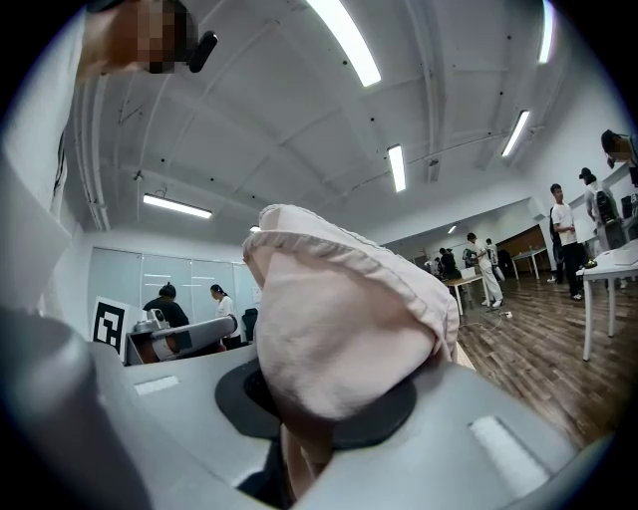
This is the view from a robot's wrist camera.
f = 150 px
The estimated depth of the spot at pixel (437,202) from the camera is 300.2cm.
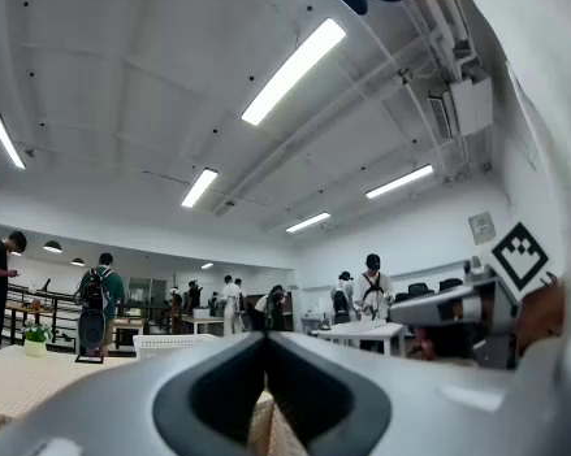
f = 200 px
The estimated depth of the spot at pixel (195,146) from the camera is 289.3cm.
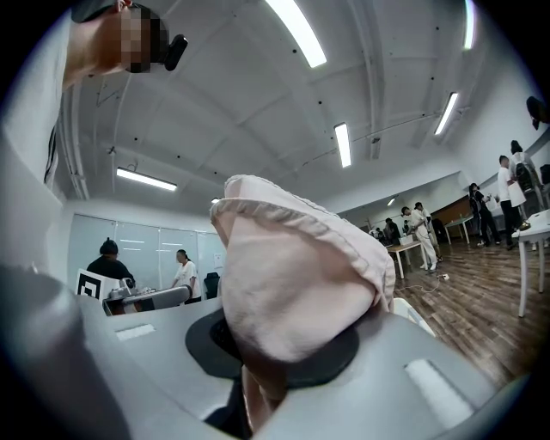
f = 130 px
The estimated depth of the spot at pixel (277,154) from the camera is 304.0cm.
